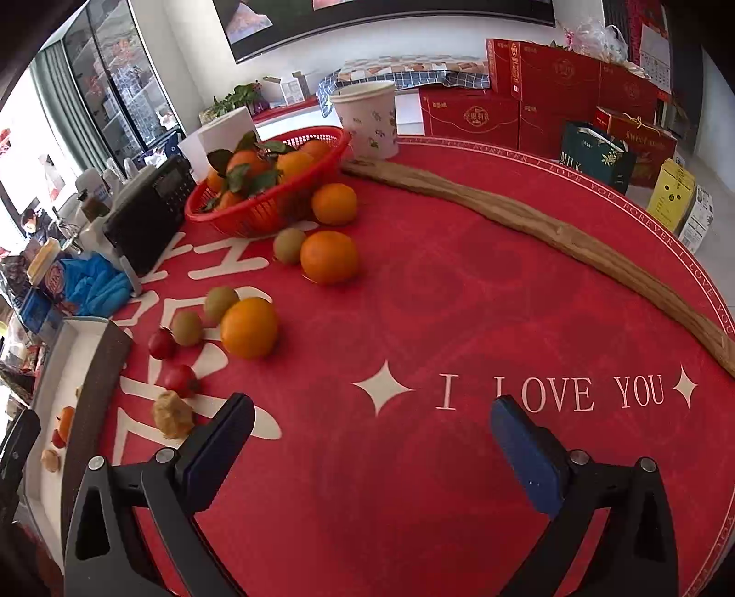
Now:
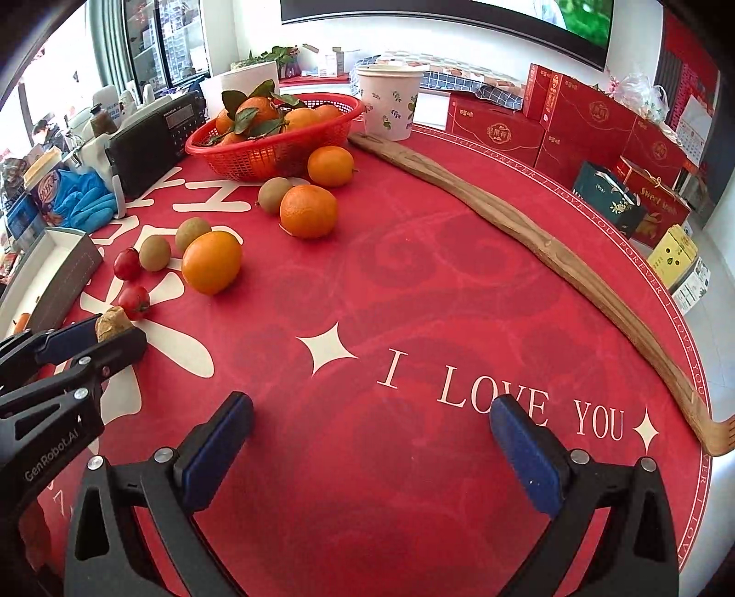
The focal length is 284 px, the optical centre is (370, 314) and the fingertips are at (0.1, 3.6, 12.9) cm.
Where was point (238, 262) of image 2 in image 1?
[276, 322]
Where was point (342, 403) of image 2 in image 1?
[409, 434]
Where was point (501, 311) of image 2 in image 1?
[532, 312]
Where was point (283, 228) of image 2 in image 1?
[308, 277]
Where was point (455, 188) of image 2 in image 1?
[458, 197]
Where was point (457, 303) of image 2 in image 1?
[490, 315]
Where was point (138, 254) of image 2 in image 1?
[171, 332]
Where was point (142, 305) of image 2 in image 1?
[191, 382]
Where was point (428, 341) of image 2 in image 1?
[473, 358]
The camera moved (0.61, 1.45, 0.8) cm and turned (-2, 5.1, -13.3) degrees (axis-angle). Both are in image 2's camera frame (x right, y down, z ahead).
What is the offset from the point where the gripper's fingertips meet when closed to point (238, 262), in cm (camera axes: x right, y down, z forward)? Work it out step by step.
In image 1: (276, 322)
Lens distortion: too large to triangulate
Estimated depth ≈ 14.3 cm
Right of the camera ≈ -7.3 cm
Down from the camera ≈ -2.9 cm
From the fingertips = (right, down, depth) − fingertips = (-7.3, -2.9, 14.3) − (0.1, 3.6, 12.9) = (-7.4, -6.5, 1.4) cm
Would the fingertips close on that exact spot? no
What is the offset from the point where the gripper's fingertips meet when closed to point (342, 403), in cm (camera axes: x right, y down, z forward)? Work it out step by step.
In image 1: (409, 434)
Lens distortion: too large to triangulate
Estimated depth ≈ 11.5 cm
Right of the camera ≈ -1.2 cm
Down from the camera ≈ 3.8 cm
From the fingertips = (right, down, depth) − fingertips = (-1.2, 3.8, 11.5) − (0.1, 3.6, 12.9) = (-1.3, 0.2, -1.4) cm
Would the fingertips close on that exact spot? yes
